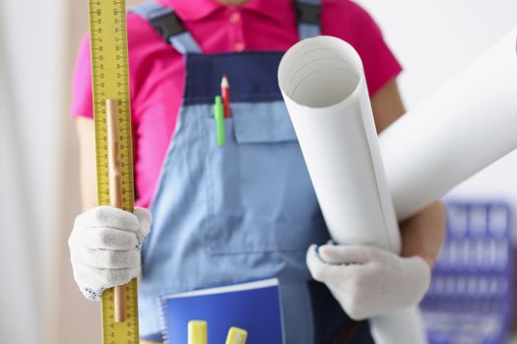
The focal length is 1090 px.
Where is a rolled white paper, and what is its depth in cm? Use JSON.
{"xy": [340, 141], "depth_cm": 125.8}
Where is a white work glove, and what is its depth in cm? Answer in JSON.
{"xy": [369, 278], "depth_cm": 137.7}
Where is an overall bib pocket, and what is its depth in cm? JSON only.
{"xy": [259, 184], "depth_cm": 146.9}
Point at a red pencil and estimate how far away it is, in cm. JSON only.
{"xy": [226, 95], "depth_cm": 147.7}
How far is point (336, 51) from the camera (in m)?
1.278
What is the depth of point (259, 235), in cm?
146.0
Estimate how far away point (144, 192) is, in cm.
150.4
